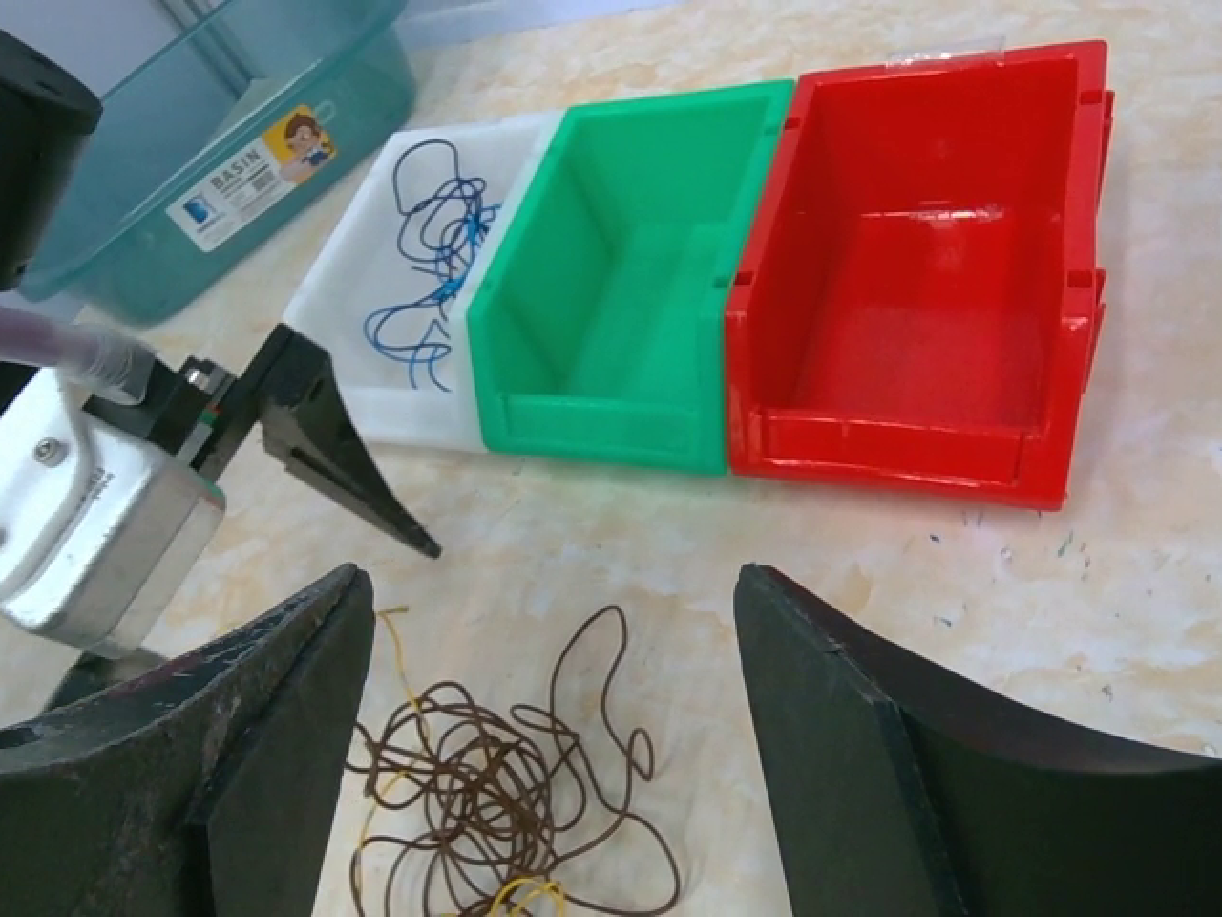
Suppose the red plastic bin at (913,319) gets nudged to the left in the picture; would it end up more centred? Yes
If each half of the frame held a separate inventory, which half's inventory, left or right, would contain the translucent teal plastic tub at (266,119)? Left
